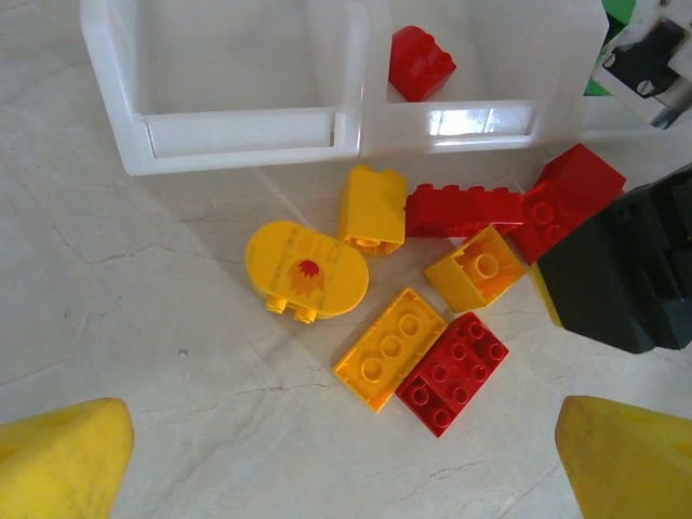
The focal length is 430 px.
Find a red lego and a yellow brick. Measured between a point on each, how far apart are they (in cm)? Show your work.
Red lego: pixel (460, 362), depth ≈ 22.9 cm
Yellow brick: pixel (387, 351), depth ≈ 23.3 cm
Gap in the image plane ≈ 3.9 cm
Depth gap = 23.3 - 22.9 = 0.4 cm
Straight-line distance = sqrt(gap in the image plane^2 + depth gap^2) = sqrt(3.9^2 + 0.4^2) = 3.9 cm
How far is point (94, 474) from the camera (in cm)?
8.0
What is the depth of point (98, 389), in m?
0.208
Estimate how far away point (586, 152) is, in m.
0.264
